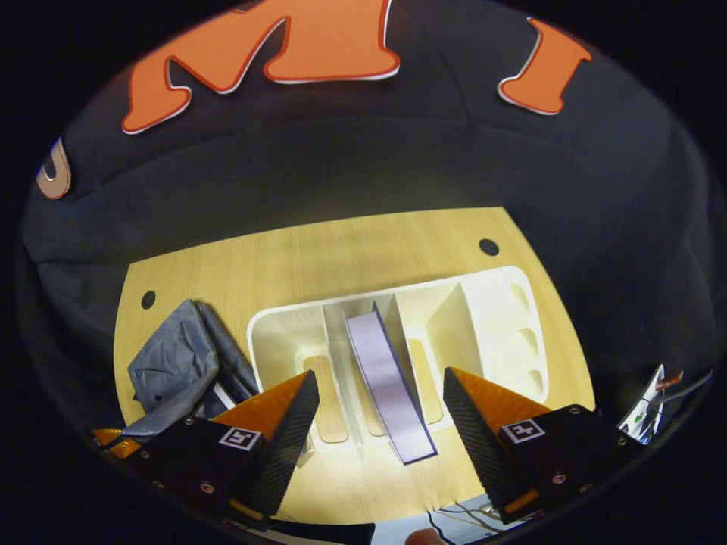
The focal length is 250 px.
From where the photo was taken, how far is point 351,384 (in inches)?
14.43

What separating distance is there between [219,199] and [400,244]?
38.2 centimetres

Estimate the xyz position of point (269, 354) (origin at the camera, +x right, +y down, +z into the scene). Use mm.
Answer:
(-117, 114, 269)

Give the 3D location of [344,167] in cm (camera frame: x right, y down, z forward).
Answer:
(-3.1, -19.5, 36.4)

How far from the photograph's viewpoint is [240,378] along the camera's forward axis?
330 mm

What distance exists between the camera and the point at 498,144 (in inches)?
13.15

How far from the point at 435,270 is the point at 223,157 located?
45.5cm

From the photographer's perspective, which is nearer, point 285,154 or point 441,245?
point 285,154

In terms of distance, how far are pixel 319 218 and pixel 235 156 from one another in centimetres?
25.8

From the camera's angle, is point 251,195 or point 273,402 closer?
point 273,402

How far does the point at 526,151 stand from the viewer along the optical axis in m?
0.345

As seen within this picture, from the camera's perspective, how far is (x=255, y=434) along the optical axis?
6.6cm

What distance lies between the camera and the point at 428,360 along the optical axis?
1.326 feet

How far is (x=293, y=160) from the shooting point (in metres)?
0.324

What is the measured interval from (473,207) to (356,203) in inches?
12.36

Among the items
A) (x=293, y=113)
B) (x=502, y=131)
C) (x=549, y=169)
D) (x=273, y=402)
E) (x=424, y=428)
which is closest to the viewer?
(x=273, y=402)

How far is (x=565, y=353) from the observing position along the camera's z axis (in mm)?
391
